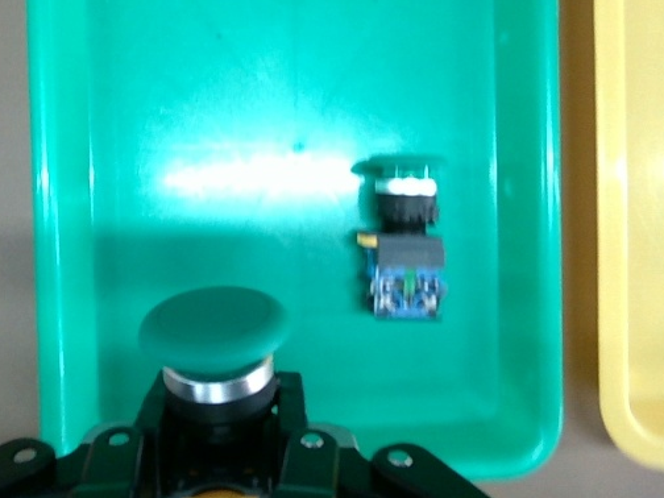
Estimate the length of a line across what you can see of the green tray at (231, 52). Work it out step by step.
True size ≈ 25.0 cm
Edge pixels: (34, 189), (557, 189)
Apparent size = 557 − 34 = 523 px
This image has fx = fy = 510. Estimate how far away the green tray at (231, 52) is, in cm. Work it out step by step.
Distance from the camera = focal length × true size ÷ apparent size = 510 × 25.0 ÷ 523 = 24.4 cm
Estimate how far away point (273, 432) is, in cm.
13.4
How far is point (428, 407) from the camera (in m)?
0.270
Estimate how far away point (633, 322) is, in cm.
27.6
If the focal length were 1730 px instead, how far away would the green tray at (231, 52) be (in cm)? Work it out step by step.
Distance from the camera = focal length × true size ÷ apparent size = 1730 × 25.0 ÷ 523 = 82.7 cm
